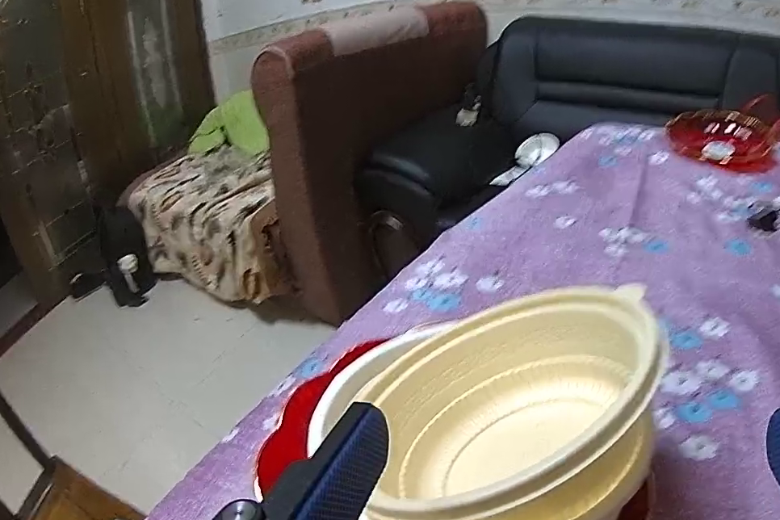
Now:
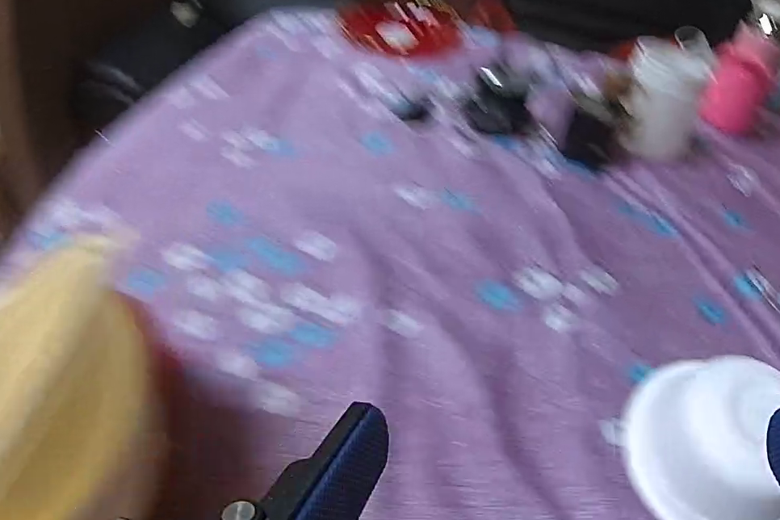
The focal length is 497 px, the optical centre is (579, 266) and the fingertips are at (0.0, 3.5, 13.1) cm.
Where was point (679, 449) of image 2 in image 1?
out of view
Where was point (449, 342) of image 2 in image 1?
out of view
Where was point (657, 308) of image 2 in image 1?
out of view
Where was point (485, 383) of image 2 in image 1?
out of view
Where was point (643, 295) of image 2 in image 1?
out of view
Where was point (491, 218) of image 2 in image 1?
out of view
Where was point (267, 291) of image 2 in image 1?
[681, 364]
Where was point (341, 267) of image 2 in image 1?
[740, 347]
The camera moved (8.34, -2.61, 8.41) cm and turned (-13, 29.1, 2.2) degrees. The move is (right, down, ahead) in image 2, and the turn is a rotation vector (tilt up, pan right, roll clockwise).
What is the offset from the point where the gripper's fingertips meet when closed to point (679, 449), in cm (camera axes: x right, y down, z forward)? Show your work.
In image 1: out of view, so can't triangulate
Depth by eye ≈ 25.8 cm
Right of the camera ≈ 5.6 cm
Down from the camera ≈ 10.1 cm
Offset = (right, down, depth) - fingertips = (5.6, 10.1, 25.8) - (0.0, 3.5, 13.1) = (5.6, 6.6, 12.7) cm
Would the fingertips close on that exact spot? no
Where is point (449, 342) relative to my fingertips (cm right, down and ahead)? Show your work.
In image 1: out of view, so can't triangulate
Depth by eye ≈ 27.9 cm
Right of the camera ≈ -7.5 cm
Down from the camera ≈ 4.4 cm
Offset = (right, down, depth) - fingertips = (-7.5, 4.4, 27.9) - (0.0, 3.5, 13.1) = (-7.5, 0.9, 14.8) cm
Would the fingertips close on that exact spot? no
